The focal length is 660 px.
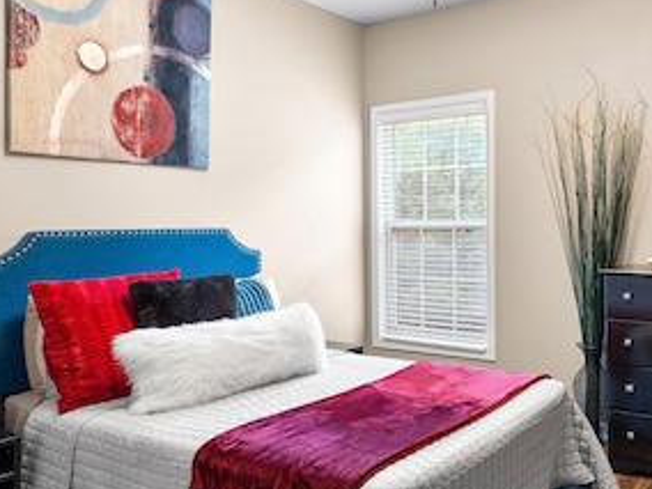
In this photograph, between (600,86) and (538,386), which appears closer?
(538,386)

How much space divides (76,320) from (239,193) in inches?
52.3

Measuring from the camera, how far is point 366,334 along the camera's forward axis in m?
4.76

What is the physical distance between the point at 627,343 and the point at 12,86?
9.72ft

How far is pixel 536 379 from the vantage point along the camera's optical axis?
257cm

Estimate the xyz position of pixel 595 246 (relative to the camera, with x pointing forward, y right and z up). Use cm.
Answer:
(345, 149, -1)

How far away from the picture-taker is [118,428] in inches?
92.1

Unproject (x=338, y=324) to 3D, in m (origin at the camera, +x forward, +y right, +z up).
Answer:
(4.53, 0.12, -0.54)

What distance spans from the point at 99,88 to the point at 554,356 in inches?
112

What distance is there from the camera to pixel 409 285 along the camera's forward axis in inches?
180

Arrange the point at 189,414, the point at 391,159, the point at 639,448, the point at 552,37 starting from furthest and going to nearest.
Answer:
1. the point at 391,159
2. the point at 552,37
3. the point at 639,448
4. the point at 189,414

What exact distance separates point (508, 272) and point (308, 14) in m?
2.06

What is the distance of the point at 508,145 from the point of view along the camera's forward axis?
396 cm

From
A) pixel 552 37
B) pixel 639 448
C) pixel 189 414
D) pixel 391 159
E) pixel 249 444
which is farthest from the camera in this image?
pixel 391 159

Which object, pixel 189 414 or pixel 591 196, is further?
pixel 591 196

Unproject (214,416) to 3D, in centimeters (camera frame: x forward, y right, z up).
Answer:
(237, -36, -58)

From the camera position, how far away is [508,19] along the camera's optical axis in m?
3.92

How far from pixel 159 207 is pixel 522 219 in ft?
6.80

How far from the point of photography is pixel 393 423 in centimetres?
215

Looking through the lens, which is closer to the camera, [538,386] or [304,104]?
[538,386]

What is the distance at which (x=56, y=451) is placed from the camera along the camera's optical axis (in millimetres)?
2523

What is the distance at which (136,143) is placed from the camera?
3337mm

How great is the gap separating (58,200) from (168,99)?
29.1 inches
